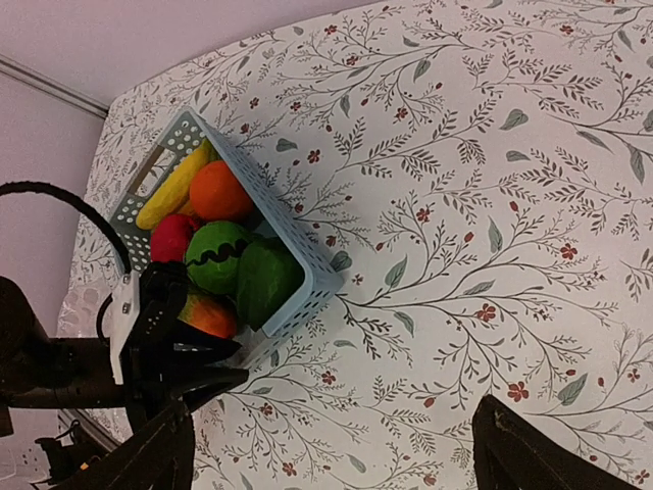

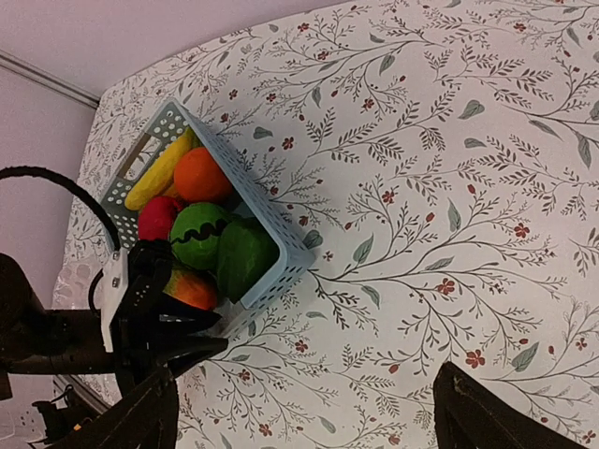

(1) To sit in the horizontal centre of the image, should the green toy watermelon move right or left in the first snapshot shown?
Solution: Right
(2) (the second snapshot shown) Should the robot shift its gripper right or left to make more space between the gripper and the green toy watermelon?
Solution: Right
